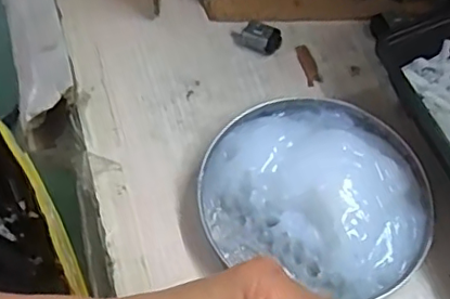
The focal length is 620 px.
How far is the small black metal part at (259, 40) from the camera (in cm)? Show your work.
Edge pixels: (232, 32), (277, 49)
Actual size ≈ 3.5 cm
Apparent size = √((277 − 232)² + (49 − 32)²) = 48 px
Depth = focal length × actual size / apparent size = 620 × 3.5 / 48 = 45.2 cm
